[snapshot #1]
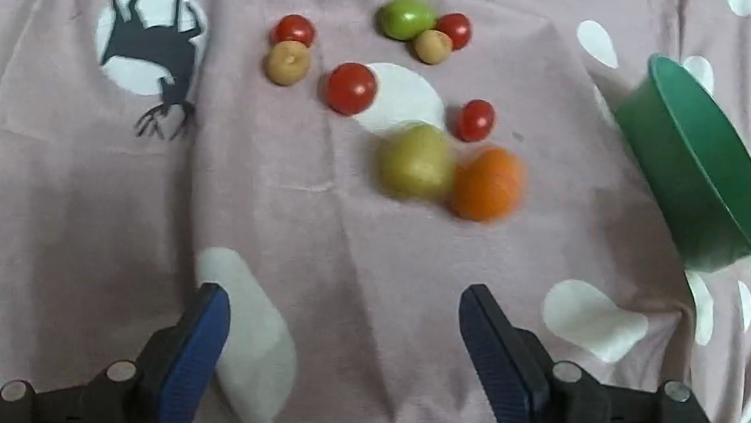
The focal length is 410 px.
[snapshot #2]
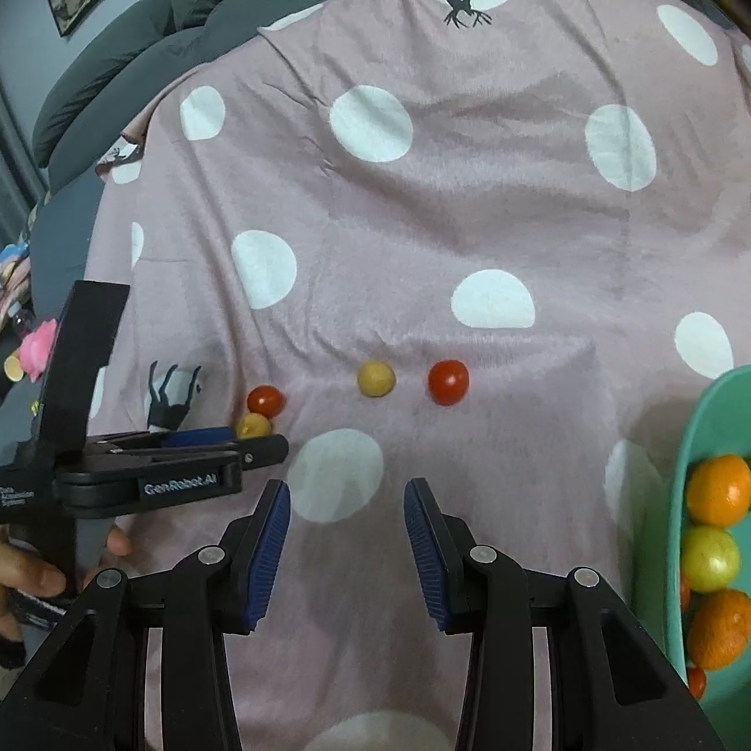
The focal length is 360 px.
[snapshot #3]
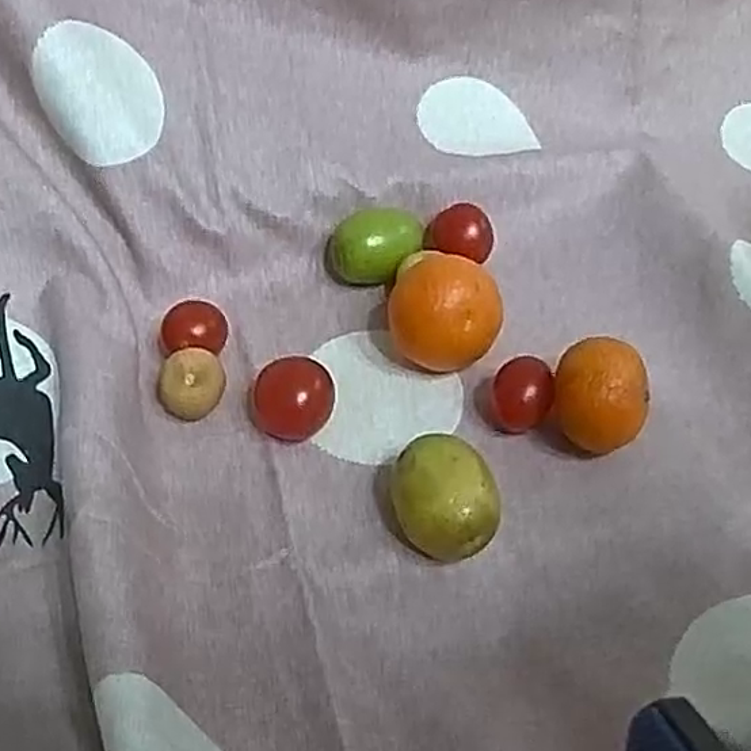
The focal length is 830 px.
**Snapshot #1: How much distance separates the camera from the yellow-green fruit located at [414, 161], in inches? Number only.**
8

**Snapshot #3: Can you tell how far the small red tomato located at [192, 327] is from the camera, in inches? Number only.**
13

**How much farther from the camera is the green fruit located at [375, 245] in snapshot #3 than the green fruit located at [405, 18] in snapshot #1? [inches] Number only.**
3

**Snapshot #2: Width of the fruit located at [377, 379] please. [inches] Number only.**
1

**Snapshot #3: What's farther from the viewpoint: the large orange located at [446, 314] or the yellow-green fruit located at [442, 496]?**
large orange

